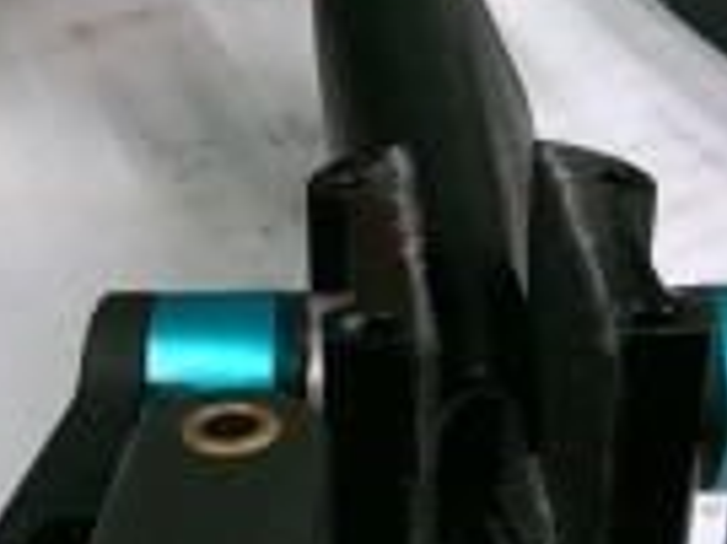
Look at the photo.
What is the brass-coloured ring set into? A dark, flat part
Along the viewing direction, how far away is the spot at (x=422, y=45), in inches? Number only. 6.3
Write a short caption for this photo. Close-up of black mechanical gripper parts with bright blue accents over a pale, marked surface.
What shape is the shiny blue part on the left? It looks like a short cylinder.
